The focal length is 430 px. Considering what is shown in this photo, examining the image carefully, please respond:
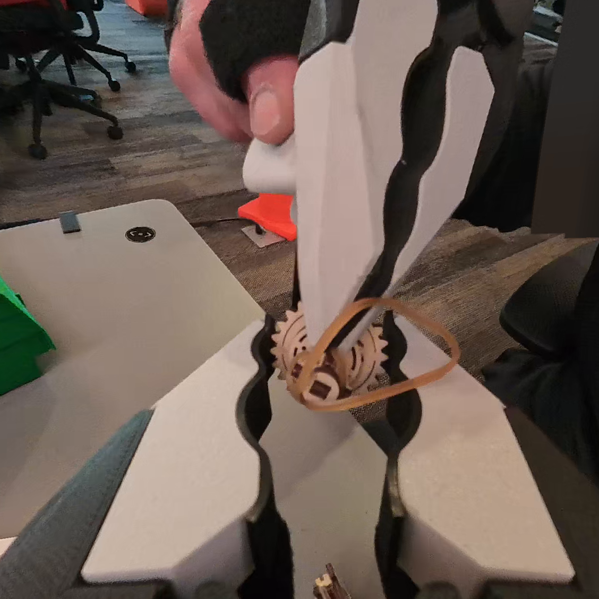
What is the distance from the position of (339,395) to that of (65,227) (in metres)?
0.55

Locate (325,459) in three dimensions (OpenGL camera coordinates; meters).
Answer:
(0.023, -0.134, -0.338)

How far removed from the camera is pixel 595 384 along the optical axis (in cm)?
27.6

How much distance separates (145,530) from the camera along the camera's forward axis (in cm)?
6.5

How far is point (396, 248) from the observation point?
10.8 cm

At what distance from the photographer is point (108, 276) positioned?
49.9 centimetres

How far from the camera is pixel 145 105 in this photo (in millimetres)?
2783

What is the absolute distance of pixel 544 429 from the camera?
1.084ft

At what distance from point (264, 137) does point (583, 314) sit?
0.949 feet

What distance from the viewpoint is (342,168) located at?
0.10 m

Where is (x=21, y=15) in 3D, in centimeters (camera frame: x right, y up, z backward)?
(-107.7, 108.4, -197.5)

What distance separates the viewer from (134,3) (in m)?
4.44

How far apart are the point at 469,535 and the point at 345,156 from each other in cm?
7.7

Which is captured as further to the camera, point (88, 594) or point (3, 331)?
point (3, 331)

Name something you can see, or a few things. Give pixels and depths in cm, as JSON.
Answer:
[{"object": "wooden gear", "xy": [350, 361], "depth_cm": 11.3}]

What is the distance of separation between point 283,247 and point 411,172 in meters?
1.68
